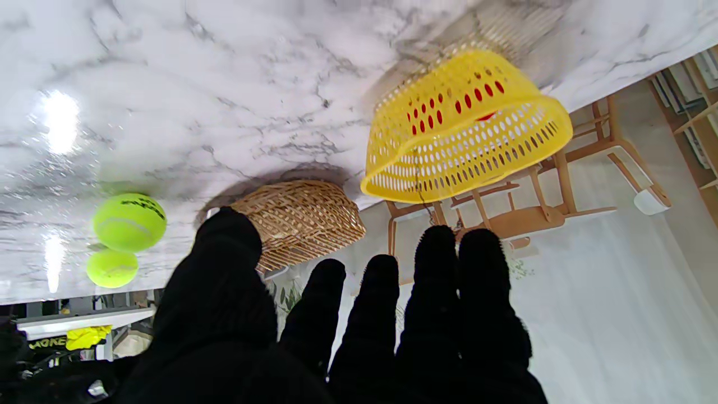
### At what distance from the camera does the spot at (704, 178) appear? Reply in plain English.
The distance from the camera to the spot at (704, 178) is 21.8 in.

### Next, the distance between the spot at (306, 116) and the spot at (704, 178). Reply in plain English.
The distance of the spot at (306, 116) from the spot at (704, 178) is about 29.5 in.

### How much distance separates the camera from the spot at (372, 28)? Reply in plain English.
The spot at (372, 28) lies at roughly 7.7 in from the camera.

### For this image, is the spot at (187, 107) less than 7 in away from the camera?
no

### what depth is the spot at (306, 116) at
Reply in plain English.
The depth of the spot at (306, 116) is 10.6 in.

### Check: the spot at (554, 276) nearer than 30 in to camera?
yes

